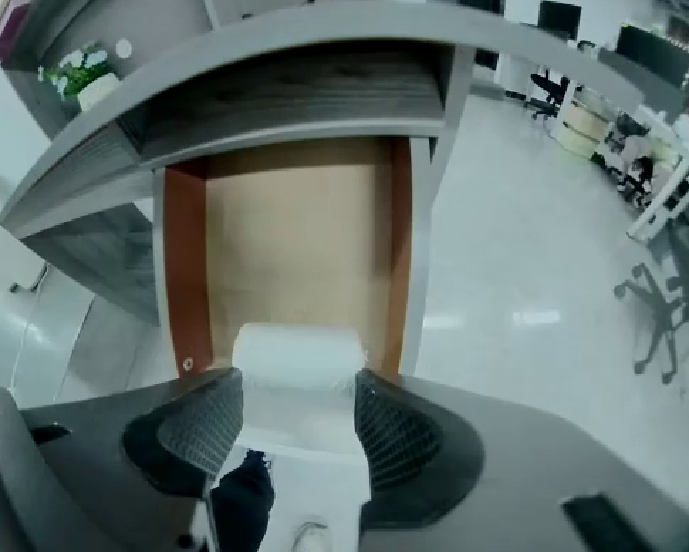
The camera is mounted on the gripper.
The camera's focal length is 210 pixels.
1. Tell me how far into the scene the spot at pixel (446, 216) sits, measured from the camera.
Roughly 79.1 centimeters from the viewpoint.
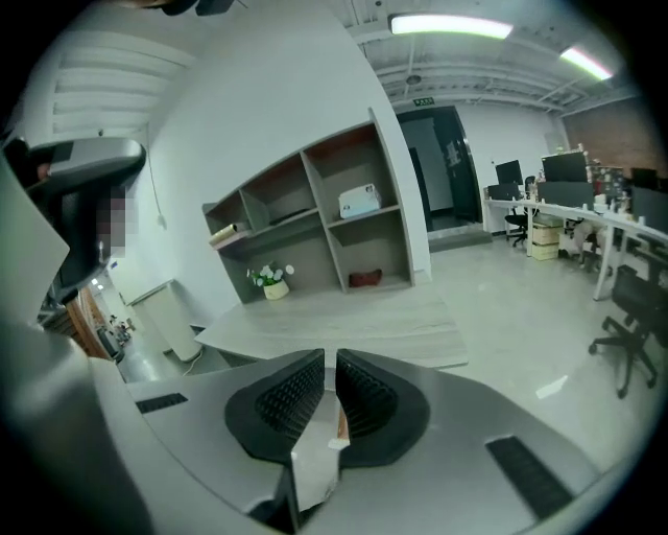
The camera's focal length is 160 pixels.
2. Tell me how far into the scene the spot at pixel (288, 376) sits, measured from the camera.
Roughly 7.0 centimeters from the viewpoint.
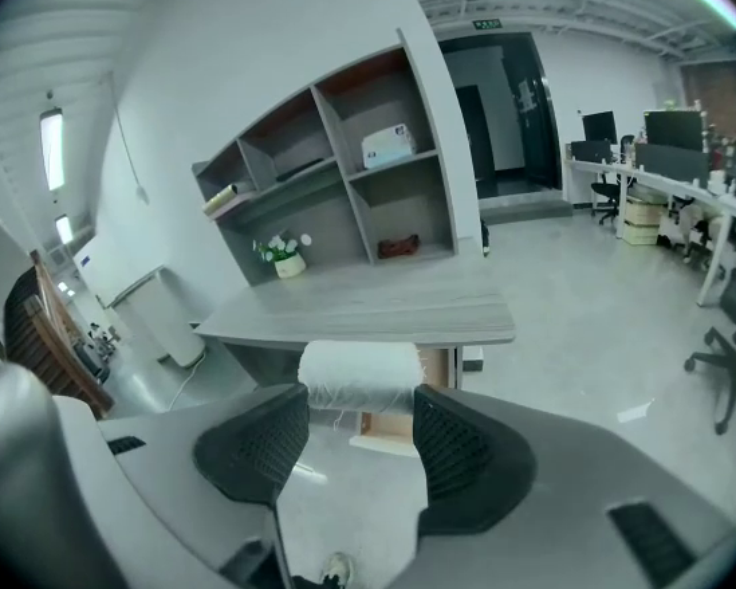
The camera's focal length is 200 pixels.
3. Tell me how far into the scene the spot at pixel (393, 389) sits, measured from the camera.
Roughly 10.5 centimeters from the viewpoint.
